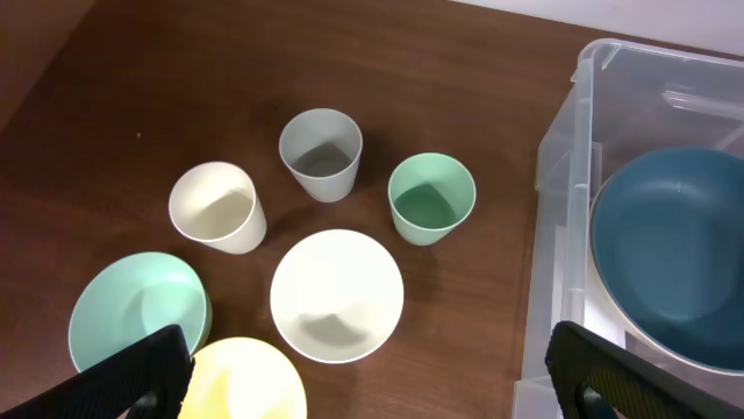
Would the white cup at (215, 207) be cut away before the middle if you cropped the photo bit by bit from its right side?
Answer:
No
Which of left or right would make the claim 'the white cup at (215, 207) isn't on the gripper's ___' a lie, judging by the camera view?
Answer:
Left
